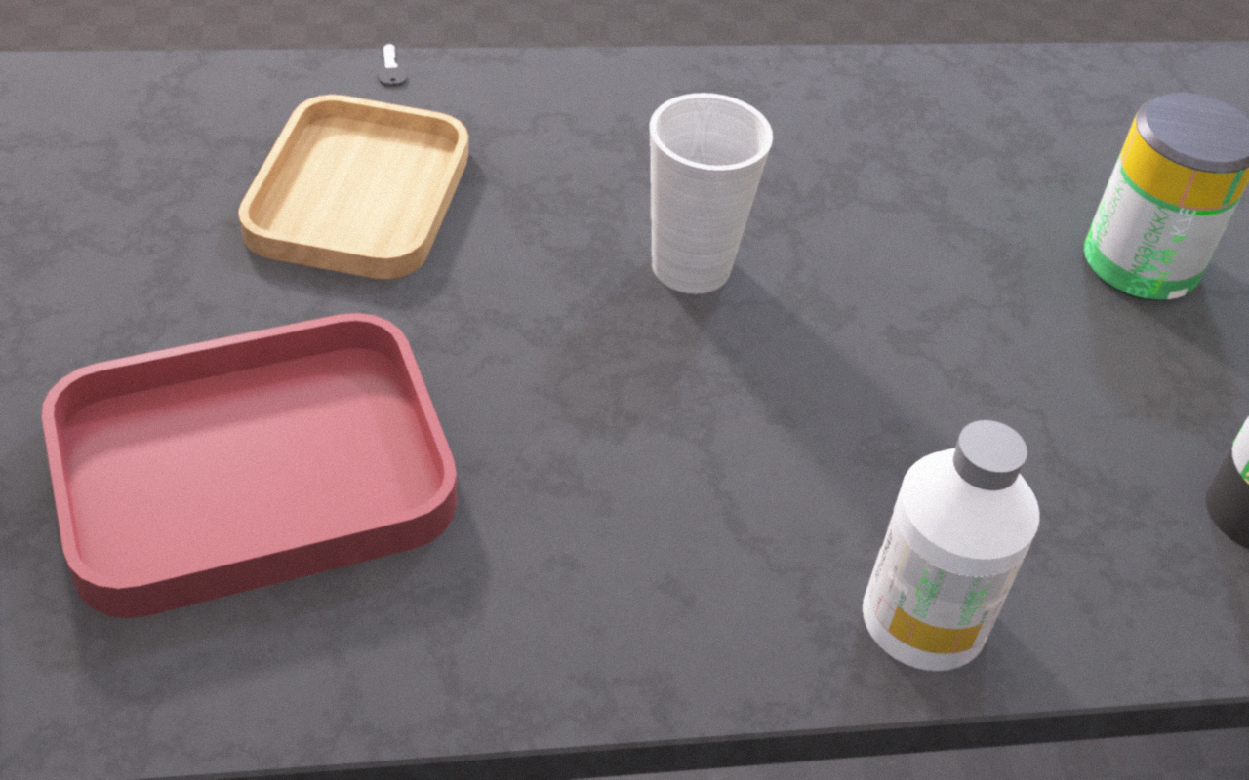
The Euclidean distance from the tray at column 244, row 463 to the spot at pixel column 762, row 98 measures 0.46 m.
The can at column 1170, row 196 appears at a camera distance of 0.87 m.
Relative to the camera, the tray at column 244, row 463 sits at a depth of 0.78 m.
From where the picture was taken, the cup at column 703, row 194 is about 0.84 m away.
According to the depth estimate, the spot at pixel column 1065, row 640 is 0.75 m from the camera.
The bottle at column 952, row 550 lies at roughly 0.67 m from the camera.
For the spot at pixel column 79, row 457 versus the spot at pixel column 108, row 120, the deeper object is the spot at pixel column 108, row 120.
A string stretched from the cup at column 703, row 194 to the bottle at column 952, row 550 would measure 0.27 m.
